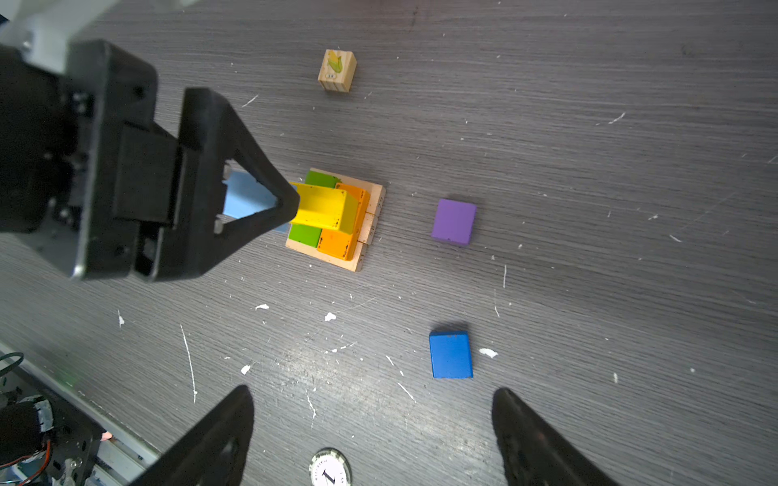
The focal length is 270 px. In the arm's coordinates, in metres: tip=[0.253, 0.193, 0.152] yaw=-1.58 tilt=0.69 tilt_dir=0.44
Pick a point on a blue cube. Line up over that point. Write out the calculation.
Blue cube: at (450, 355)
Going straight down, the gripper lands at: (427, 334)
Error right in the image ≈ 0.019 m
Error up in the image ≈ -0.012 m
Image right, in the arm's axes = (cos(yaw), sin(yaw)) = (cos(-1.58), sin(-1.58)) = (-0.009, -1.000)
Image up, in the arm's axes = (-sin(yaw), cos(yaw)) = (1.000, -0.009)
Move = error right × image right + error up × image up = 0.019 × (-0.009, -1.000) + (-0.012) × (1.000, -0.009) = (-0.012, -0.019) m
Goal = tip + move = (0.253, 0.193) + (-0.012, -0.019) = (0.241, 0.174) m
Length of the move = √((-0.012)² + (-0.019)²) = 0.022 m
Lined up before moving (within 0.02 m)? 0.022 ≥ 0.02, so no
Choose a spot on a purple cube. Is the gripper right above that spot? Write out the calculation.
Purple cube: at (454, 222)
Going straight down, the gripper lands at: (427, 334)
Error right in the image ≈ 0.026 m
Error up in the image ≈ 0.084 m
Image right, in the arm's axes = (cos(yaw), sin(yaw)) = (cos(-1.58), sin(-1.58)) = (-0.009, -1.000)
Image up, in the arm's axes = (-sin(yaw), cos(yaw)) = (1.000, -0.009)
Move = error right × image right + error up × image up = 0.026 × (-0.009, -1.000) + 0.084 × (1.000, -0.009) = (0.084, -0.027) m
Goal = tip + move = (0.253, 0.193) + (0.084, -0.027) = (0.337, 0.166) m
Length of the move = √(0.084² + (-0.027)²) = 0.088 m
Lined up (within 0.02 m)? 0.088 ≥ 0.02, so no
